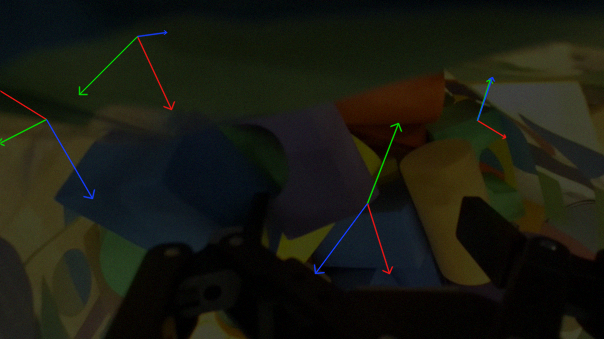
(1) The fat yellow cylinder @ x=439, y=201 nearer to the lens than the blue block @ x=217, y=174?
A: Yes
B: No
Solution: B: No
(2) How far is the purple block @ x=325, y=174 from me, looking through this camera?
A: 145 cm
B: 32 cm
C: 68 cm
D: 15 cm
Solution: D: 15 cm
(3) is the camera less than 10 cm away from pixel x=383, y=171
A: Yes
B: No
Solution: B: No
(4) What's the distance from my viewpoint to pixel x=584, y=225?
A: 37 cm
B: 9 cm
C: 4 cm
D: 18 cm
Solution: D: 18 cm
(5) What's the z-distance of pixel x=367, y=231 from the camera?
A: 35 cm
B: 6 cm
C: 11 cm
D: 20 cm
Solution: D: 20 cm
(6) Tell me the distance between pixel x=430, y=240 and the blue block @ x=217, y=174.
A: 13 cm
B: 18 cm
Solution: A: 13 cm
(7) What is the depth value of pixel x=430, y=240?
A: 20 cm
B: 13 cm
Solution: A: 20 cm
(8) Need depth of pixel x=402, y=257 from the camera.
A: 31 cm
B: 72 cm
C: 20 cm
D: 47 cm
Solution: C: 20 cm
